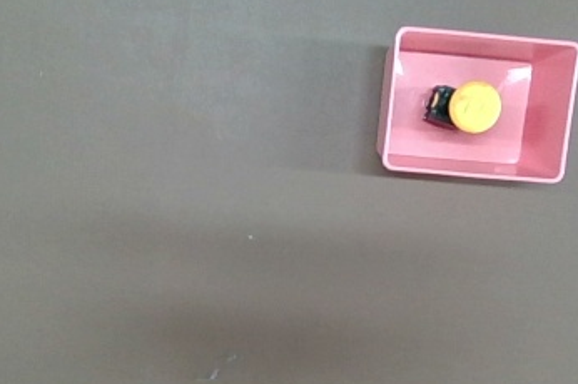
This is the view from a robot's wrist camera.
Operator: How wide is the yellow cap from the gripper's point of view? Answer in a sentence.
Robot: The width of the yellow cap is 3.8 cm.
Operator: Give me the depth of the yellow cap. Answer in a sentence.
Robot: The yellow cap lies at roughly 49.0 cm from the camera.
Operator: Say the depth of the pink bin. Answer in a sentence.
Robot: In camera coordinates, the pink bin has a depth of 55.3 cm.
